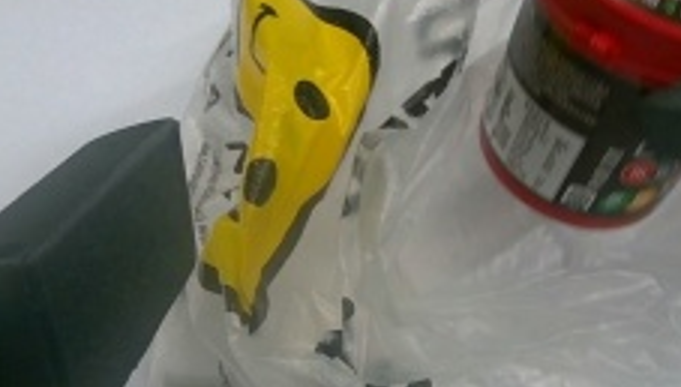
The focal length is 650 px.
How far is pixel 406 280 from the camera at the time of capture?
17.3cm

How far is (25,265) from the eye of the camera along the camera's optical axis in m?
0.067

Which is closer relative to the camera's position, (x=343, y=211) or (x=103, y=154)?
(x=103, y=154)

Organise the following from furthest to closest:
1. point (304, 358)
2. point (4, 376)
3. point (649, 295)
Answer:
point (649, 295)
point (304, 358)
point (4, 376)

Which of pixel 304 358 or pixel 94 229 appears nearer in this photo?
pixel 94 229

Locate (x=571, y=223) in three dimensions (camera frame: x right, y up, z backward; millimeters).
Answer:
(67, -9, -182)

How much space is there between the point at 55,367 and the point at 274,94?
0.362ft

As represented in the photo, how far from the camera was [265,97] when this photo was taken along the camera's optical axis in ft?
0.571

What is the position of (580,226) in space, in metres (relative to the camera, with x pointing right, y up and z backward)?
(0.070, -0.010, -0.184)

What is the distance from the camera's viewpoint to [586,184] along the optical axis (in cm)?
17.3

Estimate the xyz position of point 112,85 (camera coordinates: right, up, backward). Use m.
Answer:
(-0.101, 0.049, -0.304)

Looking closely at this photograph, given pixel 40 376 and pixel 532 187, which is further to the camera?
pixel 532 187

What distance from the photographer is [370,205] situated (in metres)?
0.177

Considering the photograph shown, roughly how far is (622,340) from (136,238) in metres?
0.147

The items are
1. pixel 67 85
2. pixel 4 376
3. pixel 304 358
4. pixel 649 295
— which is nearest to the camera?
pixel 4 376

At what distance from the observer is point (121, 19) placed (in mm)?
333

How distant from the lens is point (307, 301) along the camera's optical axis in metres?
0.167

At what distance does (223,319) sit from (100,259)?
85mm

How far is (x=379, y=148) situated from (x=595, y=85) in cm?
6.2

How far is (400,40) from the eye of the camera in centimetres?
19.9

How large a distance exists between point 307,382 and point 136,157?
0.080 m

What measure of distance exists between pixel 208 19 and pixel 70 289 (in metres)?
0.287

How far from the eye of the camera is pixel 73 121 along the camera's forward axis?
0.288 meters
